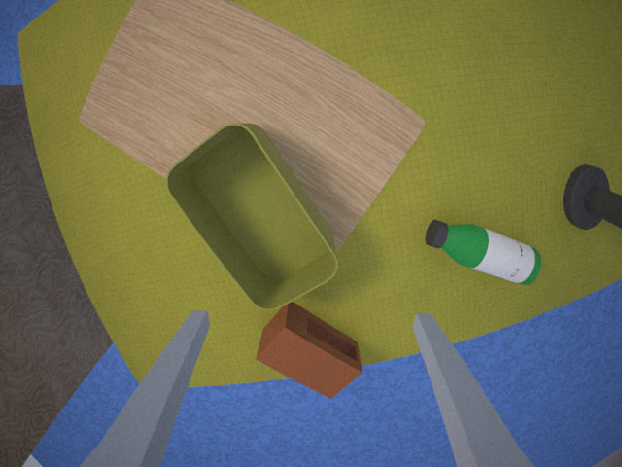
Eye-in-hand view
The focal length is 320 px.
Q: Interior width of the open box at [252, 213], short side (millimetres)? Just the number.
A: 96
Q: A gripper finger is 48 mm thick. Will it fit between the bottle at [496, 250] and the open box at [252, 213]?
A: Yes.
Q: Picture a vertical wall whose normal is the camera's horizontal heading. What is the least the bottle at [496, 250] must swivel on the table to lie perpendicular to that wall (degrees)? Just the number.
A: 76
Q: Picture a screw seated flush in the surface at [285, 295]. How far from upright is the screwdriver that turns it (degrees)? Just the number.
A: 90
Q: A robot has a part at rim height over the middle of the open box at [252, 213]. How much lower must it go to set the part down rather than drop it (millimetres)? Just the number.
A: 67
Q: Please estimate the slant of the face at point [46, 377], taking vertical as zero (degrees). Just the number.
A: 0
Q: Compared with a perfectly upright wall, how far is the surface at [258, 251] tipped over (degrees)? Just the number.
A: 90
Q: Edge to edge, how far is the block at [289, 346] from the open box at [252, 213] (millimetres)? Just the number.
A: 29
